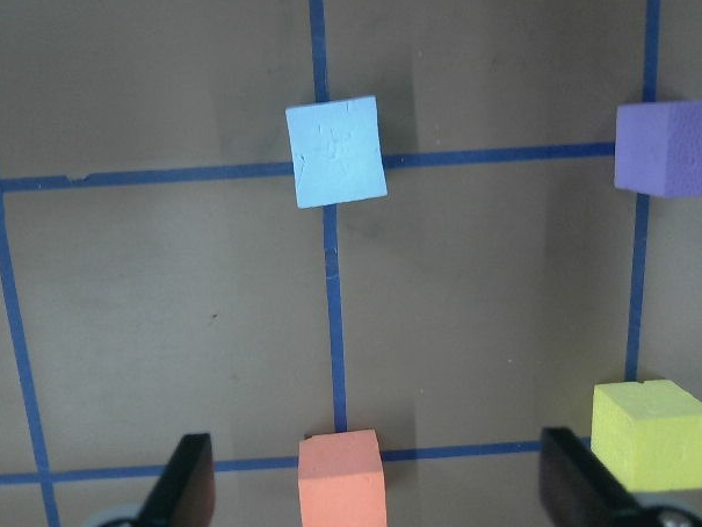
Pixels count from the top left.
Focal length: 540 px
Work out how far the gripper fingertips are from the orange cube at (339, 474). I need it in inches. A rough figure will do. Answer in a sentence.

The straight-line distance between the gripper tips and the orange cube at (339, 474) is 10 in.

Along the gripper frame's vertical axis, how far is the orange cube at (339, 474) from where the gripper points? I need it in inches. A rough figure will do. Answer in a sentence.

The up/down offset of the orange cube at (339, 474) from the tool axis, in gripper coordinates, is 5 in down.

